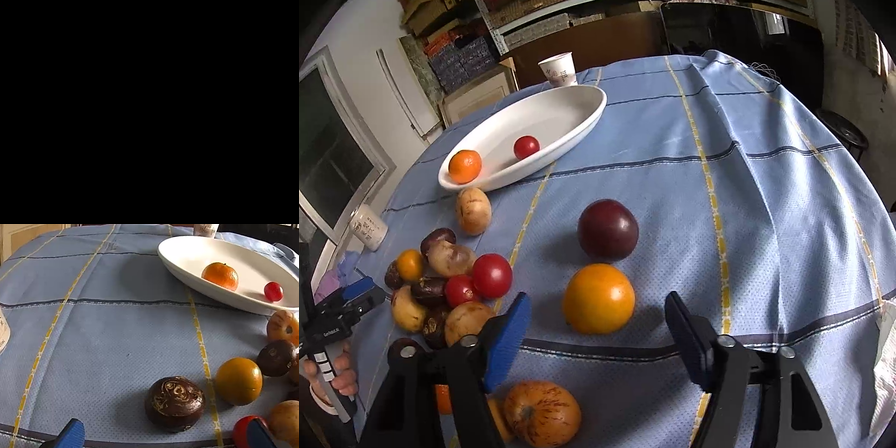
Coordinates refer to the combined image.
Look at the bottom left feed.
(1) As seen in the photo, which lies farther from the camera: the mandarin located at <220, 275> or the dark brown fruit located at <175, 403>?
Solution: mandarin
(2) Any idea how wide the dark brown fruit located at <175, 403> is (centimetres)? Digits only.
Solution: 4
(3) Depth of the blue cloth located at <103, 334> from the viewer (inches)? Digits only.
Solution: 7
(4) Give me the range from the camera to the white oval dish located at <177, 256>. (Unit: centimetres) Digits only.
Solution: 30
